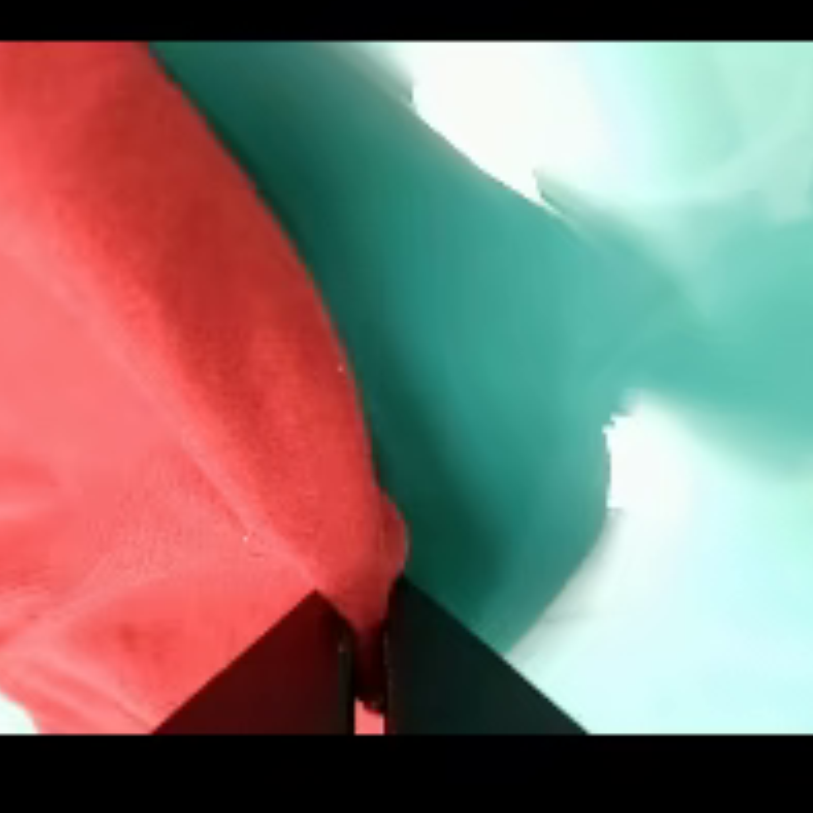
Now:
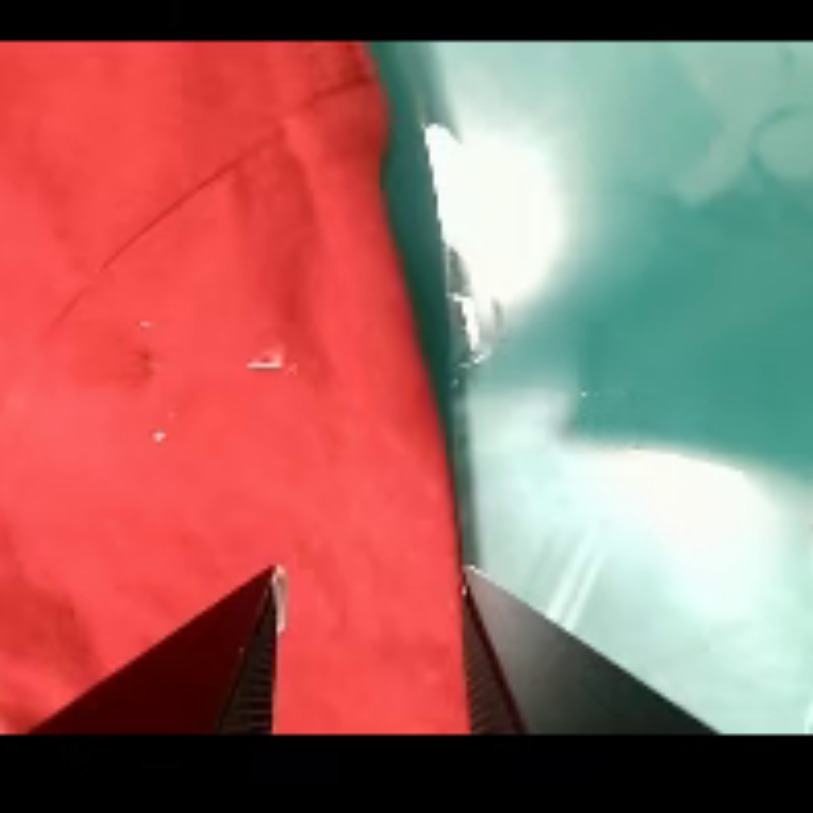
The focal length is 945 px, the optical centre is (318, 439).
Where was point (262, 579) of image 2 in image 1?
on the gripper
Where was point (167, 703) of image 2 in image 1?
on the gripper
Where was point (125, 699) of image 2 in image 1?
on the gripper
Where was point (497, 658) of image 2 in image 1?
on the gripper
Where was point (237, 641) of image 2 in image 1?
on the gripper
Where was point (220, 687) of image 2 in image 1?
on the gripper
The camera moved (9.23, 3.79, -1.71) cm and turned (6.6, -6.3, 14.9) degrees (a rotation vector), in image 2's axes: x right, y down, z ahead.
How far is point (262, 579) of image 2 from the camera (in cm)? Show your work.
Match in image 1: it moves with the camera, so can't triangulate
Depth by eye ≈ 18.9 cm
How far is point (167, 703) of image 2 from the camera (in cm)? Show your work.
Match in image 1: it moves with the camera, so can't triangulate
Depth by eye ≈ 13.5 cm
